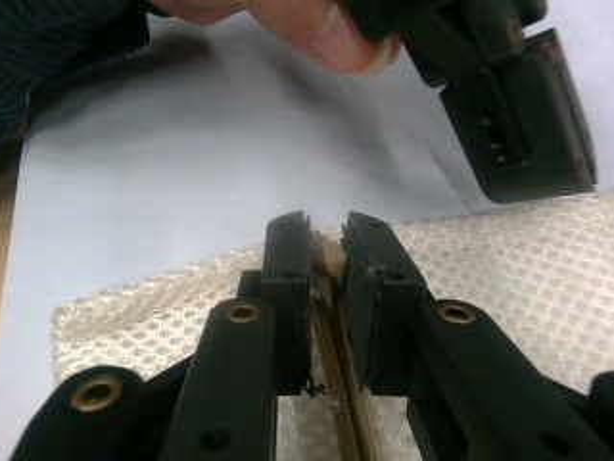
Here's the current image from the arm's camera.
[INFO] nearer the camera, pixel (584, 271) or pixel (490, 135): pixel (490, 135)
[INFO] Distance (pixel (434, 198), pixel (568, 373)): 2.4 in
[INFO] pixel (434, 198) compared to pixel (565, 354), nearer: pixel (565, 354)
[INFO] distance from camera to pixel (6, 315): 4.6 in
[INFO] camera depth of pixel (568, 373): 4.4 in
[INFO] depth at pixel (532, 152): 4.0 in
